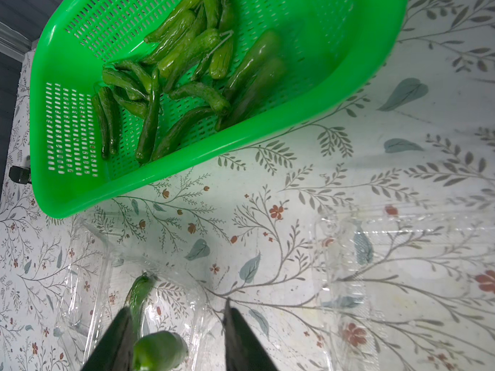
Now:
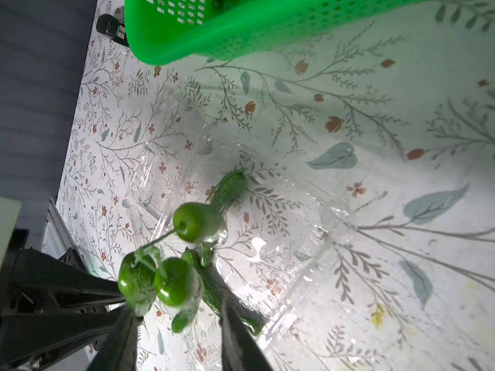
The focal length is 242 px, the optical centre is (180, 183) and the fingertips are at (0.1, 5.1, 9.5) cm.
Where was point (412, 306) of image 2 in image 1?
[264, 340]
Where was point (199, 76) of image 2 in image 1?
[103, 205]
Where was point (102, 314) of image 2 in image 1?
out of view
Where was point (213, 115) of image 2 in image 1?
[119, 233]
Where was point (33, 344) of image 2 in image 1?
out of view
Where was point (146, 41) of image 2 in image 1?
[51, 200]
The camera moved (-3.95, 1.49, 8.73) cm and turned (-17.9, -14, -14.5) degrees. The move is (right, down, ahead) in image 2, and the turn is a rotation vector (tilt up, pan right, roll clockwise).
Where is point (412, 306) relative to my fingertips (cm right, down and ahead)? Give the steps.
Same point in image 1: (264, 340)
Lens distortion: small
Without the rotation = (264, 340) rotated by (17.9, 14, 14.5) degrees = (286, 279)
Parallax in x = 286 - 412 = -126 px
Pixels from centre = 286 - 180 = 106 px
Depth = (focal length × move right - pixels from centre × move ahead) / parallax = (242 × (-3.95) - 106 × 8.73) / (-126) = (-955.9 - 925.38) / (-126) = -1881.28 / (-126) = 14.9 cm
Right of the camera ≈ 14.3 cm
Down from the camera ≈ 7.1 cm
Offset = (right, down, depth) - fingertips = (14.3, 7.1, 14.9) - (0.1, 5.1, 9.5) = (14.2, 2.0, 5.4) cm
Between the fingers? no
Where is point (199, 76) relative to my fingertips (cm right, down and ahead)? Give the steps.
Same point in image 1: (103, 205)
Lens distortion: small, but non-square pixels can throw off triangulation
Depth ≈ 29.4 cm
Right of the camera ≈ 2.3 cm
Down from the camera ≈ -12.1 cm
Offset = (right, down, depth) - fingertips = (2.3, -12.1, 29.4) - (0.1, 5.1, 9.5) = (2.2, -17.2, 19.9) cm
Between the fingers? no
